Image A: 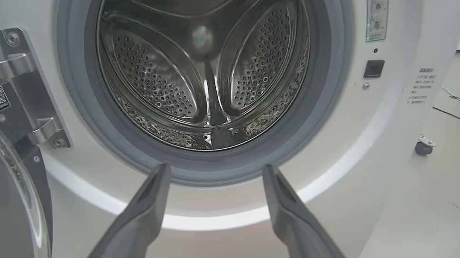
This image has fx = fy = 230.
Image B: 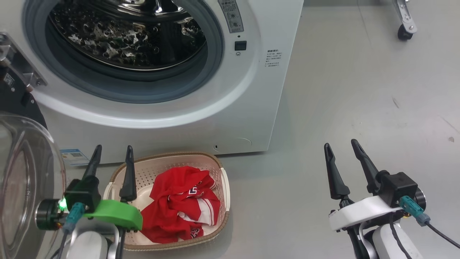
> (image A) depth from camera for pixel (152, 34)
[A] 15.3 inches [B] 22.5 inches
[B]
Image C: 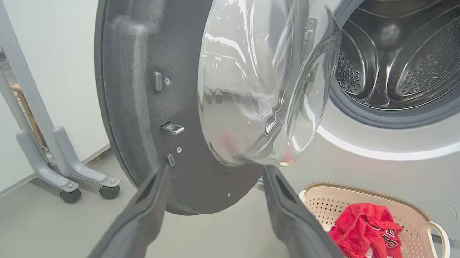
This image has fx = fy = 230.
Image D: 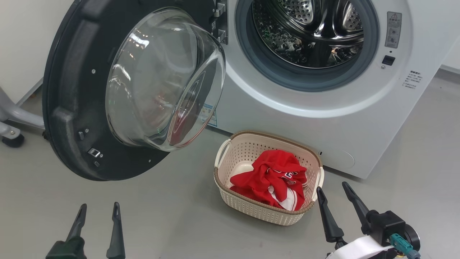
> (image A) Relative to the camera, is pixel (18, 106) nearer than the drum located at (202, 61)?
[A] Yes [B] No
[A]
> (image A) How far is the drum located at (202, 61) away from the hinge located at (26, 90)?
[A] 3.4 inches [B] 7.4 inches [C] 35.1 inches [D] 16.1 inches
[D]
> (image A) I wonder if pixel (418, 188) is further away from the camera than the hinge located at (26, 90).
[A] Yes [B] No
[A]
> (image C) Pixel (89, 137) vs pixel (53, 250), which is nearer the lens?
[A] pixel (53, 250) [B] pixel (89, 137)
[A]
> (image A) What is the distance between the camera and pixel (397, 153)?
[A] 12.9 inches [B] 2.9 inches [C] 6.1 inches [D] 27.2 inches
[A]
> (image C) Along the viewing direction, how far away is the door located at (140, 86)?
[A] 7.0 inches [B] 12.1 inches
[A]
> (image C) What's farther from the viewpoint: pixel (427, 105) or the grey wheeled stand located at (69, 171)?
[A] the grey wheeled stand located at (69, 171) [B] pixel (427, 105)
[A]
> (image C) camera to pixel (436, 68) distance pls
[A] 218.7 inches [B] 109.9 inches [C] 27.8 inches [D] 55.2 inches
[C]
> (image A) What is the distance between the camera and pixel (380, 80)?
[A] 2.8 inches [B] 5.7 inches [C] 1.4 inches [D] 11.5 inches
[D]
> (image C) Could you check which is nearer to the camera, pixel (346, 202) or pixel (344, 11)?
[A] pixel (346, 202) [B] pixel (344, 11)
[B]
